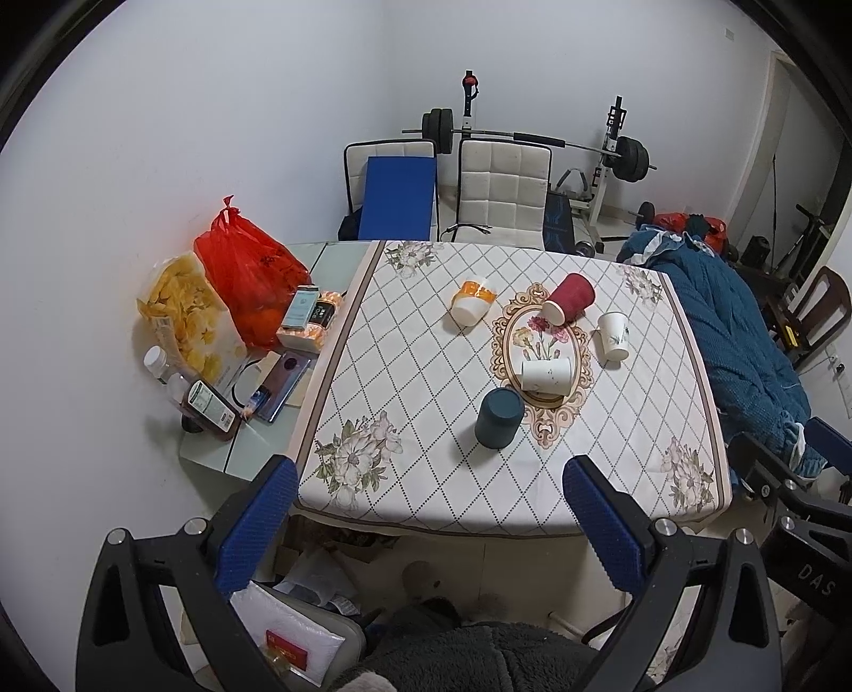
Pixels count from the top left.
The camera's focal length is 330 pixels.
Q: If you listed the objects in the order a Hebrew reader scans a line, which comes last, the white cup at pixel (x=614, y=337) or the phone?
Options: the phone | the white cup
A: the phone
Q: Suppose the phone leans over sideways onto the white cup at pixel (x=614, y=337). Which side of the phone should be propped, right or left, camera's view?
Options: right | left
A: right
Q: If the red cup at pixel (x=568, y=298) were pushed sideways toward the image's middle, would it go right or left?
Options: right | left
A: left
